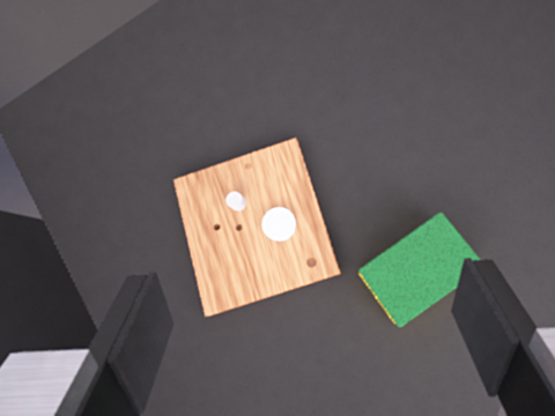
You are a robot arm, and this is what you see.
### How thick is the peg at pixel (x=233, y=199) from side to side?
17 mm

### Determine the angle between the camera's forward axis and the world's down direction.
17°

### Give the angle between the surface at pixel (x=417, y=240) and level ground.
0°

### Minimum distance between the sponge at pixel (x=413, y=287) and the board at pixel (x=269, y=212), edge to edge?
20 mm

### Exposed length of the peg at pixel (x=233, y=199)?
17 mm

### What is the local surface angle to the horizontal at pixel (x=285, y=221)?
0°

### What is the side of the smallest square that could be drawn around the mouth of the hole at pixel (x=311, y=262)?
11 mm

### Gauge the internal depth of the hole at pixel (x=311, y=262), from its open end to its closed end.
6 mm

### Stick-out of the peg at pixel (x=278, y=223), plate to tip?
7 mm

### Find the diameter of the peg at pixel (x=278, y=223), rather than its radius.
35 mm

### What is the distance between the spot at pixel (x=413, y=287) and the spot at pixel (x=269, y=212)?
167 mm

